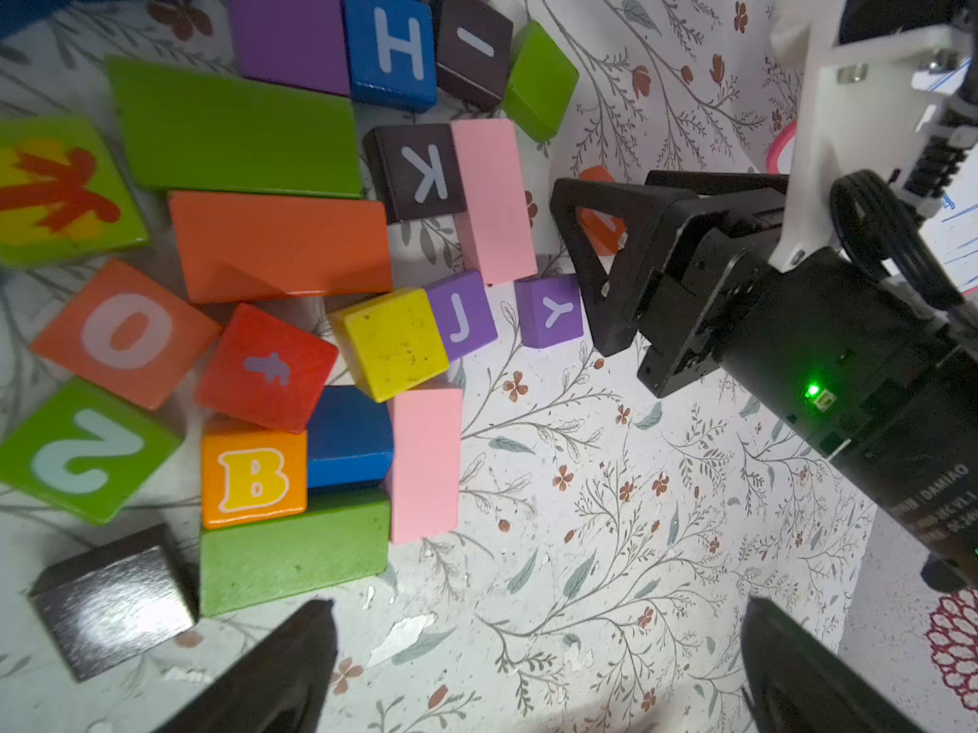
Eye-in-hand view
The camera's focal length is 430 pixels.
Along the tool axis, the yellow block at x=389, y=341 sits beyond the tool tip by 2.9 inches.
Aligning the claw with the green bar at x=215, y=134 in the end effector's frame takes 3.8 inches to the left and 3.6 inches up.
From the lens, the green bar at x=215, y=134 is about 4.8 inches away.
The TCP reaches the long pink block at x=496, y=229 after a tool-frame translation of 0.9 inches to the left, 2.3 inches up and 4.9 inches forward.
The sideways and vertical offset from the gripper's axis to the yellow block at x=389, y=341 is 2.1 inches to the left and 1.3 inches up.
